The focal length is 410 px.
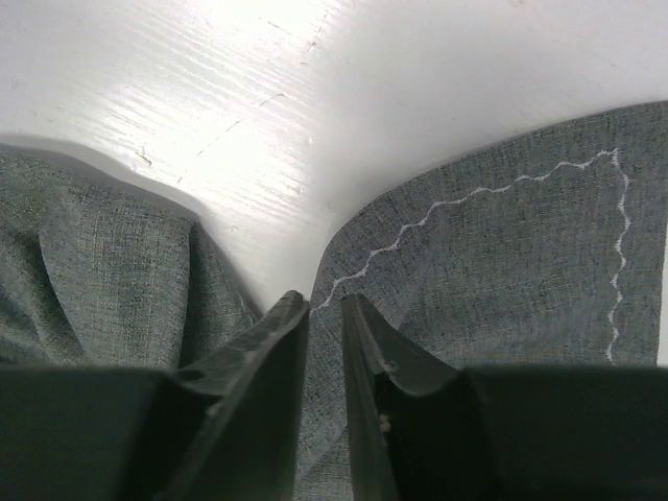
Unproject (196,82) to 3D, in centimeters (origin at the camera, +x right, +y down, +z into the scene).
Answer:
(-6.0, -7.3, 18.2)

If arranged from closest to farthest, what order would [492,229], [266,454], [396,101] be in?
1. [266,454]
2. [396,101]
3. [492,229]

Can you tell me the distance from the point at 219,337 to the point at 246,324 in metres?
0.016

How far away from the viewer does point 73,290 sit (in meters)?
0.197

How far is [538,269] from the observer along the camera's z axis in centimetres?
21.6

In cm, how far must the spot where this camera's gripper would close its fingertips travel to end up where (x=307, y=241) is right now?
6.9

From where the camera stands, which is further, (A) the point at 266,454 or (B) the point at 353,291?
(B) the point at 353,291

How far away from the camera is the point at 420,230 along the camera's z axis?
0.659ft

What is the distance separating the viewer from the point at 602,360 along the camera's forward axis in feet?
0.774

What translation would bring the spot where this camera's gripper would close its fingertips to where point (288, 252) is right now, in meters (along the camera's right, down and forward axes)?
(-0.020, -0.016, 0.068)

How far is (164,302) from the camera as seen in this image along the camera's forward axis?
0.663 feet

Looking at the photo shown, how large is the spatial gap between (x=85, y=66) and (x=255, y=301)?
0.456 feet

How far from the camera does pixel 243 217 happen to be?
0.687ft

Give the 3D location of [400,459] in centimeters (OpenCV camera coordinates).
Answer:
(0.8, 2.5, 4.8)

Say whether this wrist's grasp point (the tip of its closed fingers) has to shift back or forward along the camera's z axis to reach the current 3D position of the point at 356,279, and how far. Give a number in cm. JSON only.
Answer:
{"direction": "forward", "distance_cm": 4.4}

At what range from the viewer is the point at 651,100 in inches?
7.05

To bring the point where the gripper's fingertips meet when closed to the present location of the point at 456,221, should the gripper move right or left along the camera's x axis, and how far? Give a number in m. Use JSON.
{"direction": "right", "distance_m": 0.066}

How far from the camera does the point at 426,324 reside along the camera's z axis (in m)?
0.221

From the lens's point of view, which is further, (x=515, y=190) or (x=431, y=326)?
(x=431, y=326)

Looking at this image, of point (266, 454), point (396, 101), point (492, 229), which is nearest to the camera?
point (266, 454)

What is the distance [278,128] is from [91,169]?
9.6 cm

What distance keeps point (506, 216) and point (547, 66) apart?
0.230 feet

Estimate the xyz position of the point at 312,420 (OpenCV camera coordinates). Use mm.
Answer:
(-9, 78, 185)

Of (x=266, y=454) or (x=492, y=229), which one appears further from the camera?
(x=492, y=229)

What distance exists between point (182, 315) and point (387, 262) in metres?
0.104

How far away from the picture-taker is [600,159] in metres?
0.191

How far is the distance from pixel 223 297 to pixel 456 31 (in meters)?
0.165
